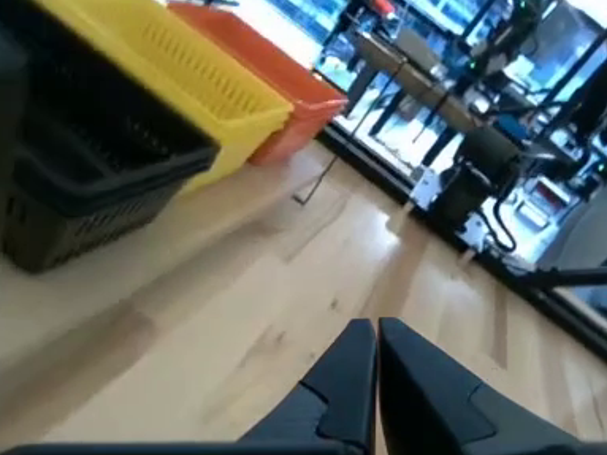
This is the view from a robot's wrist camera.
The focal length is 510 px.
Question: What depth would a depth sensor at the camera report for the spot at column 122, row 84 (cm)? No need to be exact.
Answer: 30 cm or so.

Question: What depth would a depth sensor at the camera report for the spot at column 124, row 184 (cm)? No need to be exact.
Answer: 22 cm or so.

Question: What depth would a depth sensor at the camera report for the spot at column 473, row 313 (cm)? No need to be exact.
Answer: 59 cm or so.

Question: What depth would a depth sensor at the camera report for the spot at column 603, row 229 (cm)? No need to be exact.
Answer: 206 cm or so.

Question: What depth would a depth sensor at the camera report for the spot at column 67, row 46 (cm)? No need to be exact.
Answer: 31 cm or so.

Question: What depth would a depth sensor at the camera report for the spot at column 5, row 282 (cm)? No need to be exact.
Answer: 23 cm or so.

Question: For this image, determine the depth of the spot at column 357, row 271. (in cm) No need to be exact.
Answer: Close to 52 cm.

Question: Between the spot at column 357, row 271 and the spot at column 5, row 282, how far is it (cm)? No need to be exact.
Answer: My estimate is 34 cm.

